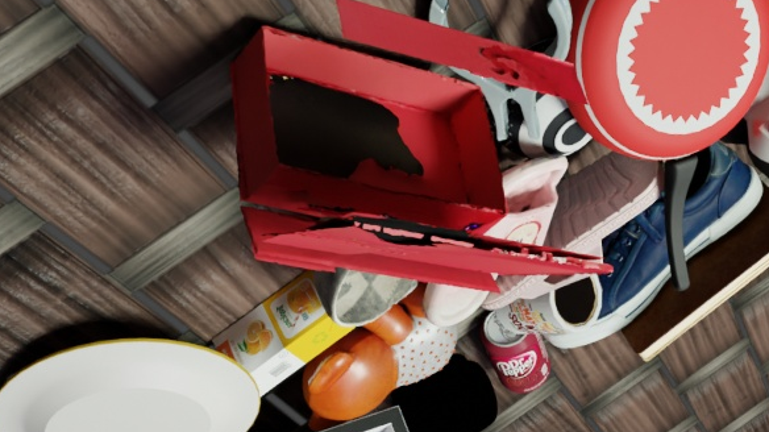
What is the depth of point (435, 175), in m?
0.81
